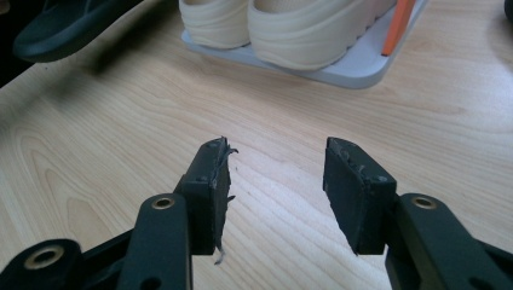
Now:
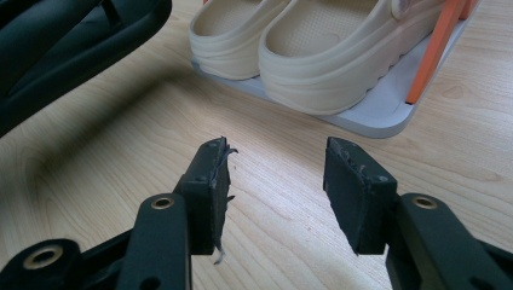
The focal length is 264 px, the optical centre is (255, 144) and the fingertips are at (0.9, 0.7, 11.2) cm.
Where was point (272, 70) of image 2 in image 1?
[260, 28]
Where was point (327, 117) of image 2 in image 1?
[312, 74]
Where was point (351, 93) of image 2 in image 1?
[333, 48]
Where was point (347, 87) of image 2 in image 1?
[329, 41]
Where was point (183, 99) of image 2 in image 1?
[175, 72]
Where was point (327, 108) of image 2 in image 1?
[311, 62]
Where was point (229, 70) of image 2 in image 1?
[219, 39]
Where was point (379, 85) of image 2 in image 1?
[358, 44]
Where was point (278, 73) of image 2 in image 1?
[266, 29]
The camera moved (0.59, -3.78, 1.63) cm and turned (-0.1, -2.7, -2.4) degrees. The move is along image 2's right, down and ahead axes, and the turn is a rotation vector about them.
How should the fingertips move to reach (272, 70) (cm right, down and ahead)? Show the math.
Match in image 1: (260, 28)
Lens distortion: small
Corrected for the turn = (260, 28) rotated by (0.1, 2.7, 2.4) degrees = (277, 28)
Parallax in y = 28 - 70 = -42 px
Pixels from centre = 28 - 144 = -116 px
Depth = (focal length · move down - pixels from centre · move ahead) / parallax = (264 · (-3.78) - (-116) · 1.63) / (-42) = (-997.92 - (-189.08)) / (-42) = -808.84 / (-42) = 19.3 cm
Right of the camera = (x - centre x) · depth / focal length = (272 - 255) · 19.3 / 264 = 1.2 cm
Down from the camera = (y - centre y) · depth / focal length = (70 - 144) · 19.3 / 264 = -5.4 cm
Offset = (right, down, depth) - fingertips = (1.2, -5.4, 19.3) - (0.9, 0.7, 11.2) = (0.3, -6.1, 8.1) cm
Between the fingers? no
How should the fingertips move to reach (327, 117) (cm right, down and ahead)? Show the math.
Match in image 1: (312, 74)
Lens distortion: small
Corrected for the turn = (312, 74) rotated by (0.1, 2.7, 2.4) degrees = (328, 75)
Parallax in y = 75 - 117 = -42 px
Pixels from centre = 75 - 144 = -69 px
Depth = (focal length · move down - pixels from centre · move ahead) / parallax = (264 · (-3.78) - (-69) · 1.63) / (-42) = (-997.92 - (-112.47)) / (-42) = -885.45 / (-42) = 21.1 cm
Right of the camera = (x - centre x) · depth / focal length = (327 - 255) · 21.1 / 264 = 5.8 cm
Down from the camera = (y - centre y) · depth / focal length = (117 - 144) · 21.1 / 264 = -2.2 cm
Offset = (right, down, depth) - fingertips = (5.8, -2.2, 21.1) - (0.9, 0.7, 11.2) = (4.9, -2.9, 9.9) cm
Between the fingers? no
